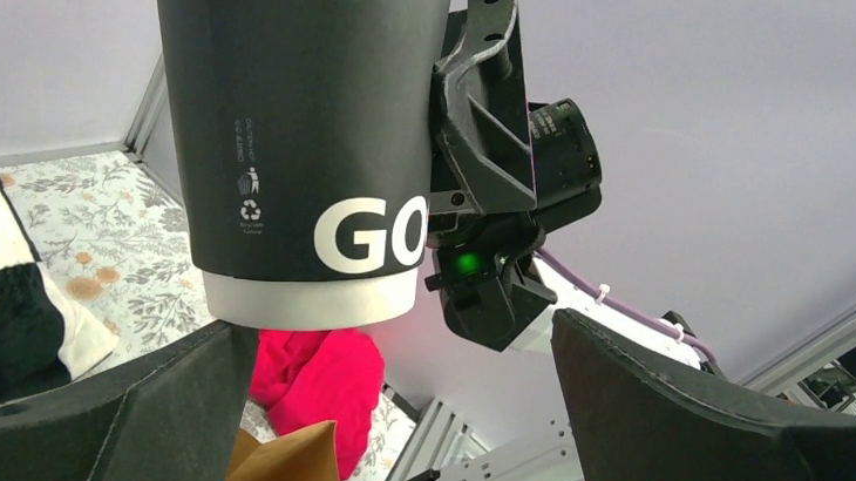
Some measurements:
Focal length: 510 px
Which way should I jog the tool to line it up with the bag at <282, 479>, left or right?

Should be left.

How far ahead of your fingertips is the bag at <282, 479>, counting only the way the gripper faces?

It's 0.9 centimeters.

